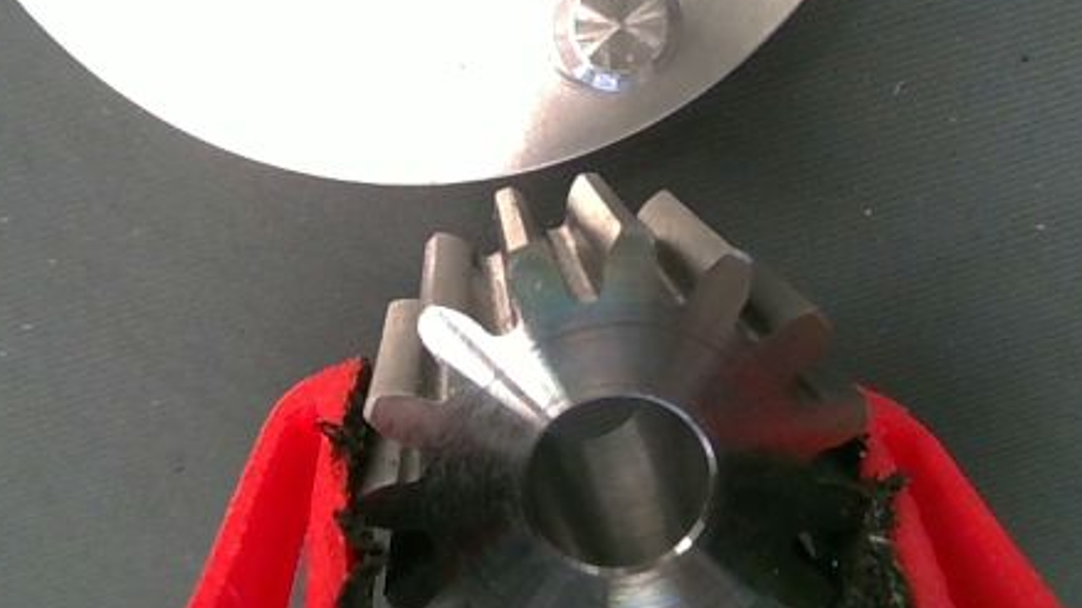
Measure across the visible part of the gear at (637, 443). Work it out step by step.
Actual size ≈ 3.9 cm
Edge pixels: (379, 443), (843, 443)
Size in the image = 843 - 379 = 464 px
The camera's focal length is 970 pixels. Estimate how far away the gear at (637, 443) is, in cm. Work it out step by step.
Depth = focal length * actual size / size in the image = 970 * 3.9 / 464 = 8.2 cm
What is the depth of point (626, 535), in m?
0.08
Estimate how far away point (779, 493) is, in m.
0.08
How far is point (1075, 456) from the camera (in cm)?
14.6
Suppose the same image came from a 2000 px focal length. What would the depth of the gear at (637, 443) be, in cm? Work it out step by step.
Depth = focal length * actual size / size in the image = 2000 * 3.9 / 464 = 16.8 cm
